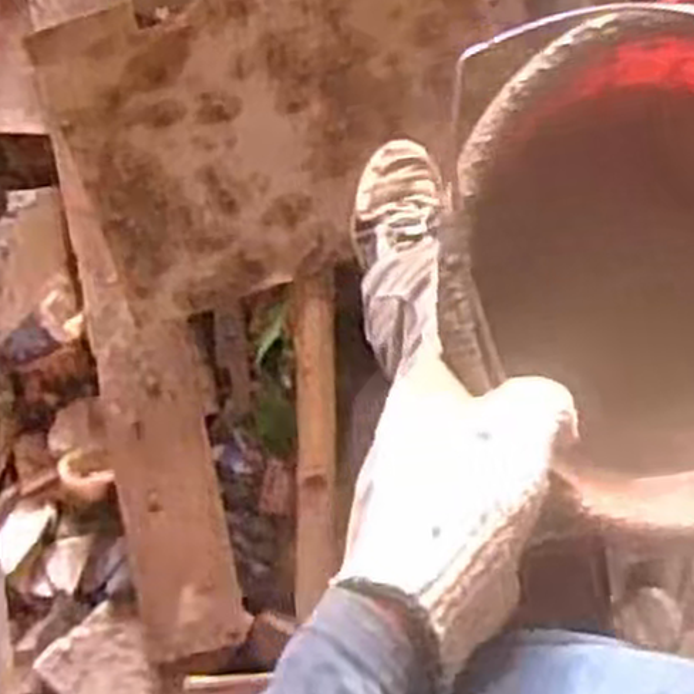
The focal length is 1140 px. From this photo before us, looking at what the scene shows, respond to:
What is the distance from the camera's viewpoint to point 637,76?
1.863ft

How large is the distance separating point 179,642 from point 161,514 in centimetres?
14.5

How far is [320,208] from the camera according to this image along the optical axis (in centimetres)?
129.0

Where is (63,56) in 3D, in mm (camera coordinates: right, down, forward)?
(-310, -319, 1226)

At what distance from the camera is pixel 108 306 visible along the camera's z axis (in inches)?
53.36

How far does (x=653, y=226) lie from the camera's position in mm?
627

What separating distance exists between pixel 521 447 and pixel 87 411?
1.031 metres

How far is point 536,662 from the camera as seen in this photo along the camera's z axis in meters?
0.490

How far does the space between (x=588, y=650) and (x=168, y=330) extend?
927 millimetres

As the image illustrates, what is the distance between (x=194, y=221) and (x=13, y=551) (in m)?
0.484

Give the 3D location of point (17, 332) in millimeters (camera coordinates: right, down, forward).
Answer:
(-414, -22, 1452)

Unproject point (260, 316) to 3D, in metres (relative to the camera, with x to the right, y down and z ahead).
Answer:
(-0.102, -0.039, 1.363)

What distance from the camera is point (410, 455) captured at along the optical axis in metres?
0.482

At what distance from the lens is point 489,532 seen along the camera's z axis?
0.453 meters

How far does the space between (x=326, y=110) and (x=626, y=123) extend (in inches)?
26.99

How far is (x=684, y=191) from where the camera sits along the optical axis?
60.9cm

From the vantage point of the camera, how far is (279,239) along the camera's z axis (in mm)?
1292

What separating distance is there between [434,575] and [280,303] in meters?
0.890
